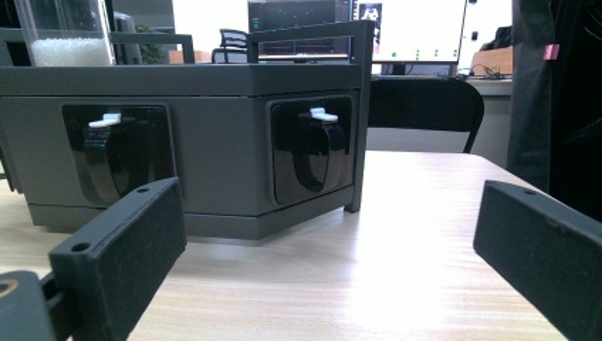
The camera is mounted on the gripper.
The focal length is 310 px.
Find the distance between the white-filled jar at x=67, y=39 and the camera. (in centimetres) 19.1
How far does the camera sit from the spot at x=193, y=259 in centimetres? 17.9
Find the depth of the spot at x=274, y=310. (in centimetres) 14.1
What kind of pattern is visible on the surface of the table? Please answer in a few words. Light wood grain
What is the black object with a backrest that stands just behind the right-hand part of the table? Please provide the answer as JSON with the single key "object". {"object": "chair"}
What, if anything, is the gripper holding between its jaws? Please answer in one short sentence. The gripper is not holding anything.
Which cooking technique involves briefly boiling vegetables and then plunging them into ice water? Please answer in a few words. Blanching
